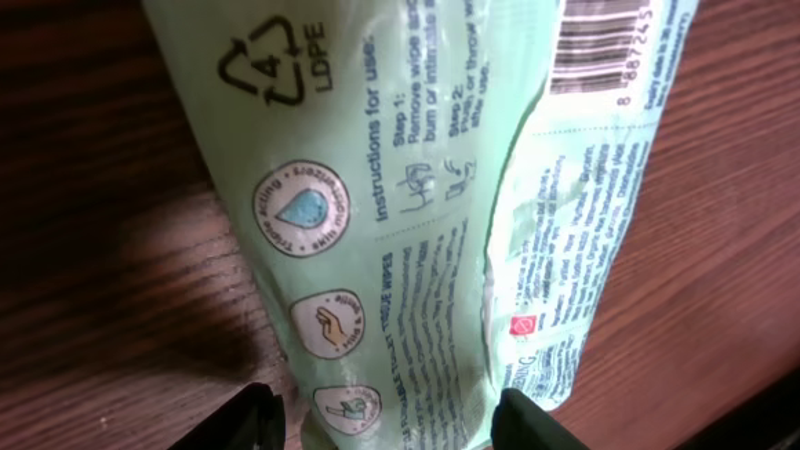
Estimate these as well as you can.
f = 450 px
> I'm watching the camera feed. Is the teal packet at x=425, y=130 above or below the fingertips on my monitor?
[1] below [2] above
2
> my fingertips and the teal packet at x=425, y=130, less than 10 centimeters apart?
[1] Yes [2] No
1
